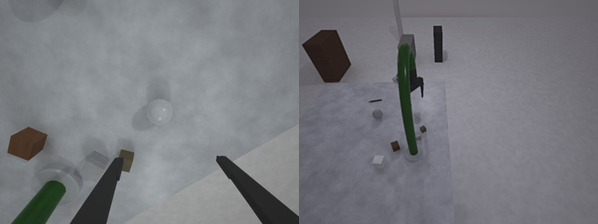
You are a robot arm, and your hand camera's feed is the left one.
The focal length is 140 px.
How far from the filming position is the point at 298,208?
1278mm

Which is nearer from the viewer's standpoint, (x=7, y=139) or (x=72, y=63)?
(x=72, y=63)

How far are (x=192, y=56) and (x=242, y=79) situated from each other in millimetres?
91

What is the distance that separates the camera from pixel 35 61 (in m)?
0.222

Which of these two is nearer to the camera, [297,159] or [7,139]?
[7,139]

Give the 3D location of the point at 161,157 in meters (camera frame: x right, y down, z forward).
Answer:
(0.023, 0.087, 0.277)

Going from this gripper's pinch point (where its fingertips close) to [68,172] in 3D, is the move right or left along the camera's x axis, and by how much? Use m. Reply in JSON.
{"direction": "left", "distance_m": 0.171}

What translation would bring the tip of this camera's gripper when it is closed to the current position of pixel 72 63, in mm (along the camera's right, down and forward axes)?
(-139, -118, 91)

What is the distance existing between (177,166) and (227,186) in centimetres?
120.9

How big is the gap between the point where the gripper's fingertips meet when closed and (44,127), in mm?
242

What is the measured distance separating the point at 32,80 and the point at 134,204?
30.9 cm

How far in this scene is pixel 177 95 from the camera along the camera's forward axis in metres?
0.239

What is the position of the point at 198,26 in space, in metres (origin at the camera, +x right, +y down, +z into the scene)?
(0.070, -0.123, 0.207)

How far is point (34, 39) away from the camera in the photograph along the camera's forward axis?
212 mm

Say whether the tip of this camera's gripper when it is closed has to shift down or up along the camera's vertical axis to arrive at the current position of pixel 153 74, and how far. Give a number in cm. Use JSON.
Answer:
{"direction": "up", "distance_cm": 10.2}

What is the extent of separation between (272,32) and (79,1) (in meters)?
0.278

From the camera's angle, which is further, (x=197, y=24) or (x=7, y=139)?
(x=7, y=139)

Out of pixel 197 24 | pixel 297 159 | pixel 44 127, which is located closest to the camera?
pixel 197 24

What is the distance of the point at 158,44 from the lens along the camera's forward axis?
0.702ft

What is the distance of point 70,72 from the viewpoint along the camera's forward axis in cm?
22.7

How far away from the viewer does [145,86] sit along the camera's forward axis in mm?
234

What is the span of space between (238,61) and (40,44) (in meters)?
0.301

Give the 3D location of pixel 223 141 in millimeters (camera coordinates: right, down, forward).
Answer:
(136, 53, 265)

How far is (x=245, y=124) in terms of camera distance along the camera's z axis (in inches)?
10.05

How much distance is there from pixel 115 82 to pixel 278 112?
0.282 meters

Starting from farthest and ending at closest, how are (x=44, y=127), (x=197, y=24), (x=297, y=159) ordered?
1. (x=297, y=159)
2. (x=44, y=127)
3. (x=197, y=24)

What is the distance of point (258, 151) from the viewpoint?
3.588 feet
